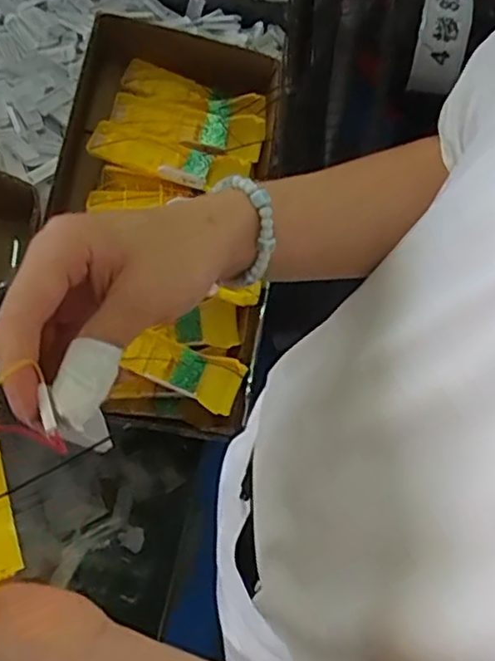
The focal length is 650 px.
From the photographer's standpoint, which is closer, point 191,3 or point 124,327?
point 124,327

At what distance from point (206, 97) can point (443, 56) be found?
265 millimetres

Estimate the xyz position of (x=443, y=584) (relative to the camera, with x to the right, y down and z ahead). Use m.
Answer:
(0.076, 0.098, 0.261)

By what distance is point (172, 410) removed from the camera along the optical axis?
2.136 feet

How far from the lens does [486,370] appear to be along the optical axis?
24.9 cm

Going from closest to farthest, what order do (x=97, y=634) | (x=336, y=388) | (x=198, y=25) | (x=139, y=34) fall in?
1. (x=97, y=634)
2. (x=336, y=388)
3. (x=139, y=34)
4. (x=198, y=25)

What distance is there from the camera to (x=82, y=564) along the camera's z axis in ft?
2.090

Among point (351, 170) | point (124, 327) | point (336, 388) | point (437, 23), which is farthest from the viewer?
point (437, 23)

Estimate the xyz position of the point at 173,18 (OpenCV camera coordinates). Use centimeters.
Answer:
(-10.5, -43.9, 88.8)

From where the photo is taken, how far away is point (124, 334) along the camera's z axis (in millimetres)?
288

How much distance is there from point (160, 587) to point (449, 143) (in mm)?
487

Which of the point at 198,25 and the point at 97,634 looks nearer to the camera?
the point at 97,634

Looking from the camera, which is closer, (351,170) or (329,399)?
(329,399)

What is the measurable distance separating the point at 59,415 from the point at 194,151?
0.447 meters

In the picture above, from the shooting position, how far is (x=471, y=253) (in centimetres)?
27.5

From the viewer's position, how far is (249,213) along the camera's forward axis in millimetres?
335

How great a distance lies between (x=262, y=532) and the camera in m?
0.404

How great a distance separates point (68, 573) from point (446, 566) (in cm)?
45.8

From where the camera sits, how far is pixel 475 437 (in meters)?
0.252

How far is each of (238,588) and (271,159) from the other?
42.4cm

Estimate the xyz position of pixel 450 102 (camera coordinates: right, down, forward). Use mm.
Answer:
(134, -151, 419)

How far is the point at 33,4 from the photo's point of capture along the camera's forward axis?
2.829 ft

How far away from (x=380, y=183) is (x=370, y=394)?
0.140m
